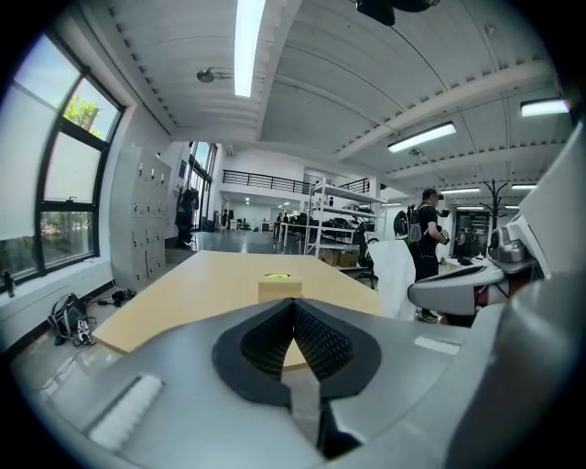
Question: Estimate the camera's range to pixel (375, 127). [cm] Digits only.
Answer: 183.4

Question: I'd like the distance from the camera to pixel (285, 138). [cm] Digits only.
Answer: 259.6

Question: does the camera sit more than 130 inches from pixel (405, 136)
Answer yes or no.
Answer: no

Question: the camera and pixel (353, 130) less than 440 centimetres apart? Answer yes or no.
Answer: yes

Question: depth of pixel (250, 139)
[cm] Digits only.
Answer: 236.0

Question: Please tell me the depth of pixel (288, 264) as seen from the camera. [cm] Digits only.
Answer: 92.5

